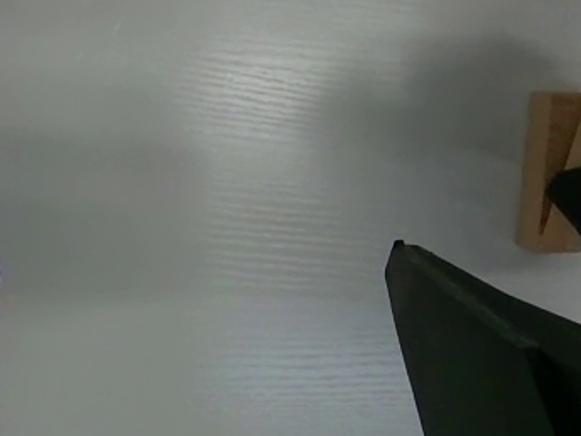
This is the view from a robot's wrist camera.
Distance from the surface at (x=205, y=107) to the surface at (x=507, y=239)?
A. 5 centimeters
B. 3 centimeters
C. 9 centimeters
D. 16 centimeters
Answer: D. 16 centimeters
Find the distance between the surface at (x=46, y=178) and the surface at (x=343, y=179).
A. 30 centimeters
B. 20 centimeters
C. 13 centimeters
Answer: C. 13 centimeters
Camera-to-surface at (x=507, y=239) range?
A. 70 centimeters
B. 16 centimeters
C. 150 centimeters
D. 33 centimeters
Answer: D. 33 centimeters
